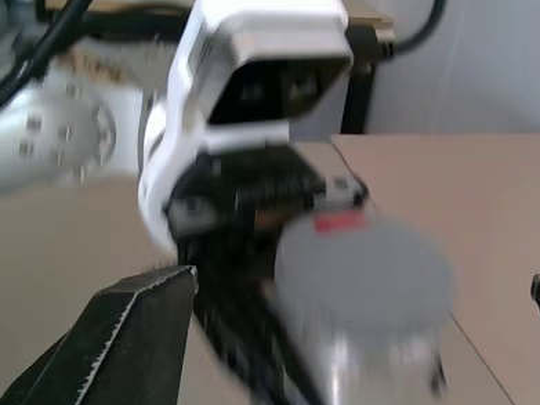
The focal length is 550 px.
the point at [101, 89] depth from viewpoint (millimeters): 248
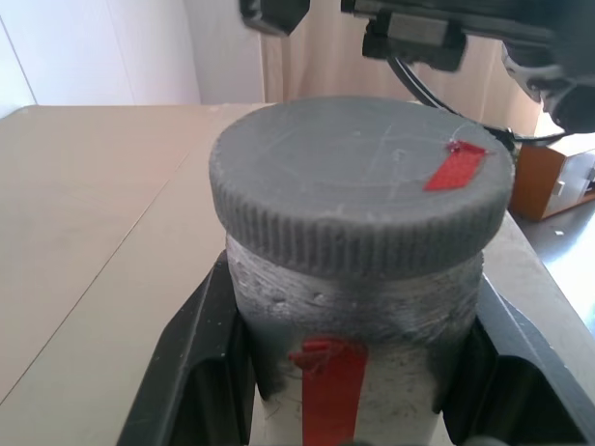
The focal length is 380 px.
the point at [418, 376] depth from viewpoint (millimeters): 62
